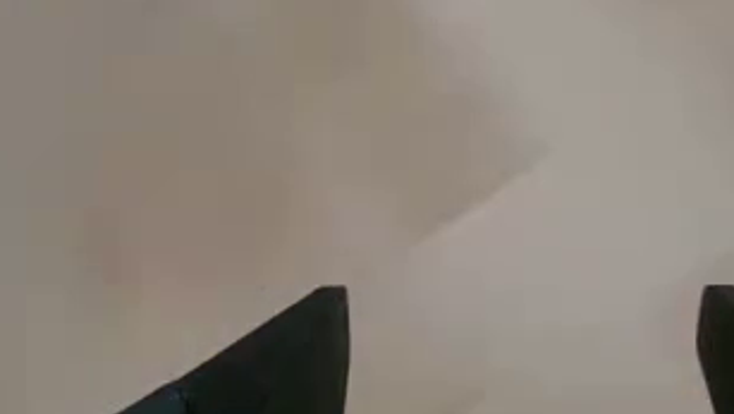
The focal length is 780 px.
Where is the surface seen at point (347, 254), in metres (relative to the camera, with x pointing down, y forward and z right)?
(0.013, 0.223, -0.005)

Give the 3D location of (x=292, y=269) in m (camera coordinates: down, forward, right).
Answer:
(0.018, 0.226, -0.020)

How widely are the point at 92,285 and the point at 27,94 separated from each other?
0.08 m

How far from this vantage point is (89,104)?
26.4 centimetres

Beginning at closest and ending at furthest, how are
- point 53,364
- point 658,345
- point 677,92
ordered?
point 658,345, point 677,92, point 53,364

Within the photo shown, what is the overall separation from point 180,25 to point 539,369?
0.16 m

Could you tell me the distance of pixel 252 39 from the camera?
25.6 cm

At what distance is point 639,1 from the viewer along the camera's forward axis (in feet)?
0.73

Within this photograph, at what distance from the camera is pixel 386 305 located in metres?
0.21

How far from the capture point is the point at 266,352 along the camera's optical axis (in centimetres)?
8.4

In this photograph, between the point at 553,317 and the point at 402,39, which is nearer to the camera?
the point at 553,317

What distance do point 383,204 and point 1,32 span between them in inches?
6.23

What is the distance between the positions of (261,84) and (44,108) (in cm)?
7.7

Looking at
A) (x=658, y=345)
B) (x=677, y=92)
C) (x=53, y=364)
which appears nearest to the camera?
(x=658, y=345)

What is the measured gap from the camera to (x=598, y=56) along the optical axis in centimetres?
22.1

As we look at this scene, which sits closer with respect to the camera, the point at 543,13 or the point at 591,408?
the point at 591,408

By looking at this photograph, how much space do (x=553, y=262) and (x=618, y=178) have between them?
3.0 cm

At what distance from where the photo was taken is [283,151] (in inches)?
9.41

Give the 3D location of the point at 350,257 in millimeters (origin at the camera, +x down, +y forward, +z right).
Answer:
(14, 222, -4)

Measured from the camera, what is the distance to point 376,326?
213mm

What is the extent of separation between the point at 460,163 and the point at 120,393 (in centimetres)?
11.6

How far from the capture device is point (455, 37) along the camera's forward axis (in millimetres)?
236

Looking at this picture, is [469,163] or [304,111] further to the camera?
[304,111]
